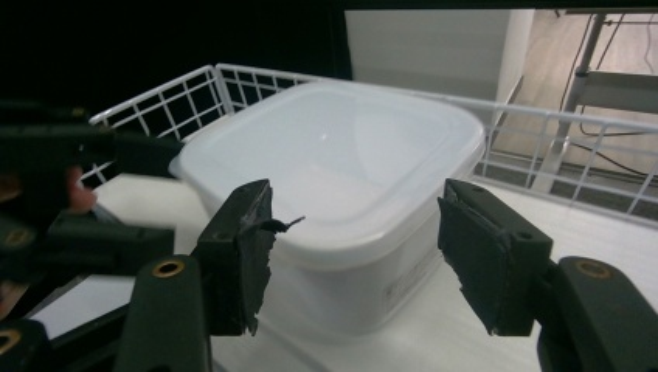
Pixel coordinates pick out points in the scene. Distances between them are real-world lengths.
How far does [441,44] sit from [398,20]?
0.229m

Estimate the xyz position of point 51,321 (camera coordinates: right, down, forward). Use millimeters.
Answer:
(-348, 172, 422)

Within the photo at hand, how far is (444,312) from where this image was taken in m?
0.151

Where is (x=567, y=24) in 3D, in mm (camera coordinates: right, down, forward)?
(1984, -1345, 2781)

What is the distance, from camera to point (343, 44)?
1.740 m

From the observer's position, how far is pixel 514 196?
0.671 ft

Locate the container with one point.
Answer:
(342, 177)

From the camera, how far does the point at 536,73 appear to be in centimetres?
214.5

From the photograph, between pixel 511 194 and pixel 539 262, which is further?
pixel 511 194

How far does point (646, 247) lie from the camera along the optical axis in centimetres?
16.5

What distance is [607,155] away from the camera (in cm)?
148.2

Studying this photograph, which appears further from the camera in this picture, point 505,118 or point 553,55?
point 553,55

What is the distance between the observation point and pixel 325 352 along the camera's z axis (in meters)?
0.143

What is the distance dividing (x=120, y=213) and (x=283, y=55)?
1.283 metres

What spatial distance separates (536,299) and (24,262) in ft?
0.484

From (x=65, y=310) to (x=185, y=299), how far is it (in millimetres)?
509

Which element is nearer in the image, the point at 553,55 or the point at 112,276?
the point at 112,276

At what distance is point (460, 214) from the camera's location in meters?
0.087
